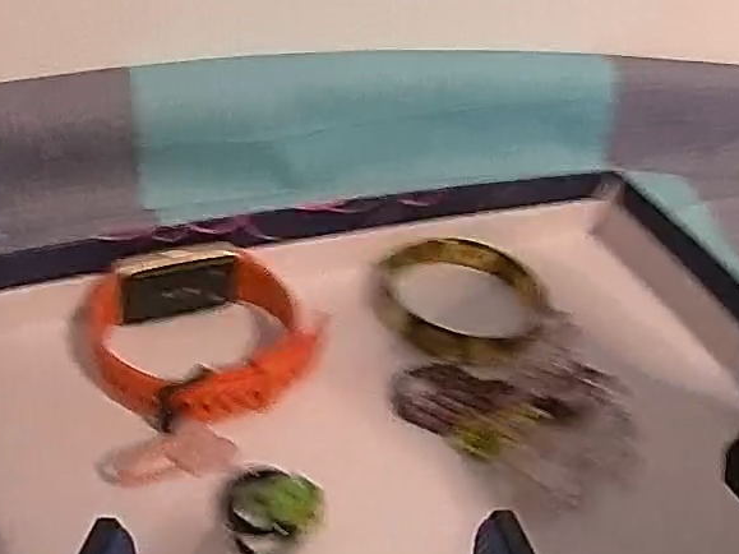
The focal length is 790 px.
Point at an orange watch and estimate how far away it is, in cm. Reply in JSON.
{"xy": [192, 278], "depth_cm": 25.3}
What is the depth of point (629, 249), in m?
0.31
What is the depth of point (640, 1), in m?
0.38
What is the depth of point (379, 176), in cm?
36.4
